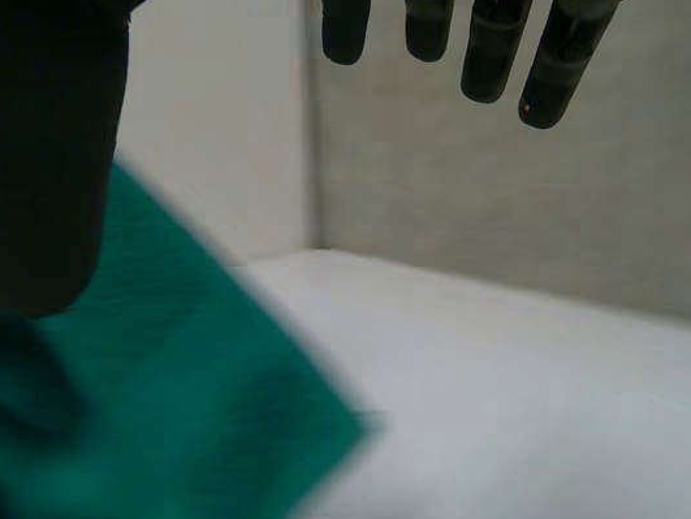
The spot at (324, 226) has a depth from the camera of 92 centimetres.
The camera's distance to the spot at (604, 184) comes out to 58 centimetres.
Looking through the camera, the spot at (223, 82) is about 75 centimetres away.
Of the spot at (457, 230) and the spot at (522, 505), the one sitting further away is the spot at (457, 230).
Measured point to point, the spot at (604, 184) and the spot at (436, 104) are 25 centimetres apart.
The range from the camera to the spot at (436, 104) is 71 centimetres.
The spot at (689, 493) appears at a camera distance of 33 centimetres.
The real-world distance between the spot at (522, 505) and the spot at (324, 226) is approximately 66 centimetres.
